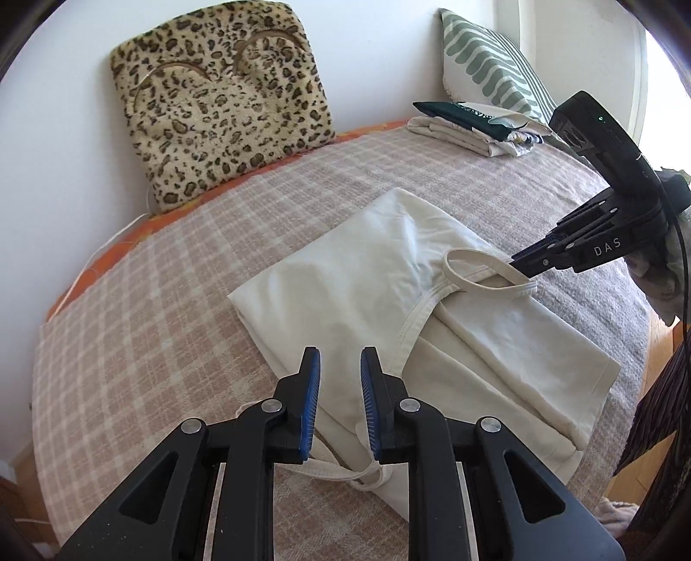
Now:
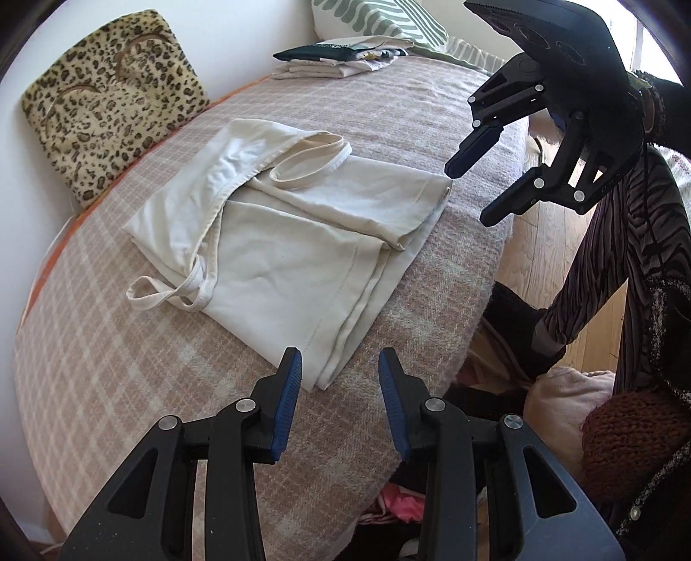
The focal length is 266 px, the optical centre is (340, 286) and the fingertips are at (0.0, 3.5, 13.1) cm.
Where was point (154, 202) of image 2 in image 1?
[286, 279]
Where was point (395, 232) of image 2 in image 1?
[584, 438]
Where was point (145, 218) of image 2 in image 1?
[270, 299]
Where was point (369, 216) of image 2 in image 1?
[565, 411]
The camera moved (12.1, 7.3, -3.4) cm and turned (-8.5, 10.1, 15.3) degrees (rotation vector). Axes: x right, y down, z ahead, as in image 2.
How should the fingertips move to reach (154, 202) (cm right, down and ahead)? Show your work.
Match in image 1: (286, 279)
Lens distortion: too large to triangulate
Estimated depth ~ 23.0 cm
Right of the camera ~ -20.5 cm
Down from the camera ~ -9.2 cm
From the fingertips = (right, down, depth) - fingertips = (-20.5, -9.2, 23.0) - (0.0, 3.5, 13.1) = (-20.5, -12.7, 9.9) cm
If I closed now, would that point be between the fingertips? no
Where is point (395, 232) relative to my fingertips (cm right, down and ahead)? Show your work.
Match in image 1: (584, 438)
Lens distortion: too large to triangulate
Estimated depth ~ 17.7 cm
Right of the camera = (x - centre x) * depth / focal length = (395 - 340) * 17.7 / 266 = 3.7 cm
Down from the camera = (y - centre y) * depth / focal length = (232 - 286) * 17.7 / 266 = -3.6 cm
From the fingertips = (right, down, depth) - fingertips = (3.7, -3.6, 17.7) - (0.0, 3.5, 13.1) = (3.7, -7.1, 4.6) cm
If I closed now, would that point be between the fingertips? no
